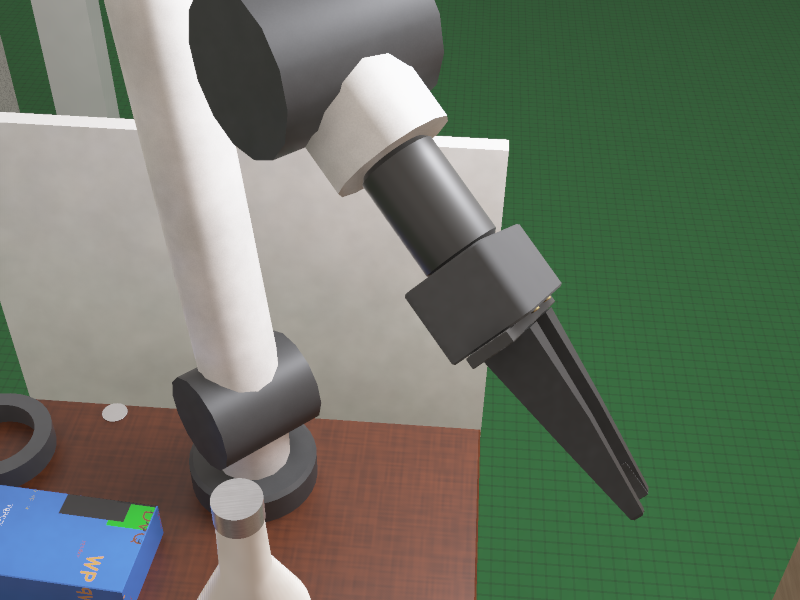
### The coin at (114,412) to the surface at (421,292), how far? Give it in inches. Return JSON.
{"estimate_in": 25.1}

### What's the distance to the coin at (114,412) from the camera position? Give it in inches. Return JSON.
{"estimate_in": 40.7}

### What distance separates the surface at (336,422) from the camera? Give it in inches. Return JSON.
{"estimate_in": 40.6}

### Find the distance between the surface at (501,584) and the camera. Give it in inches. Return JSON.
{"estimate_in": 71.1}

### depth of the surface at (726,210)
Give it in inches. Return JSON.
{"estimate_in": 105.9}

### Which is the more distant of the surface at (421,292) and the surface at (655,79)? Return JSON.
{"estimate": "surface at (655,79)"}

